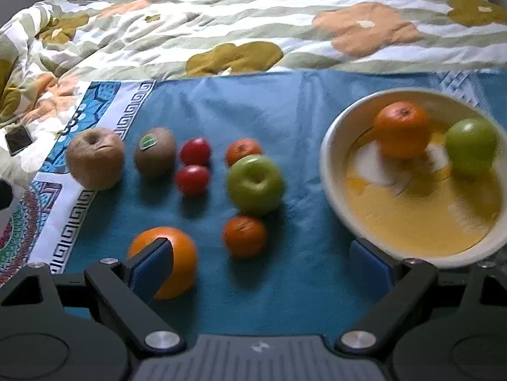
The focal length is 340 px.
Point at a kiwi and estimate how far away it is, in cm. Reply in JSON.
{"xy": [155, 157], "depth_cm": 33.5}
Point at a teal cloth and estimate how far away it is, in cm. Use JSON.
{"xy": [299, 103], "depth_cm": 39.1}
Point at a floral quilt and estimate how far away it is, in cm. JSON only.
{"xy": [254, 19], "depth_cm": 91.8}
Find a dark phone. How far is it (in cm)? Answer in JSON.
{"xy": [18, 140], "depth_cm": 79.4}
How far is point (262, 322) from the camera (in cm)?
24.1
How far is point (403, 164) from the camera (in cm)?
30.4
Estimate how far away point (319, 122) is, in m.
0.367
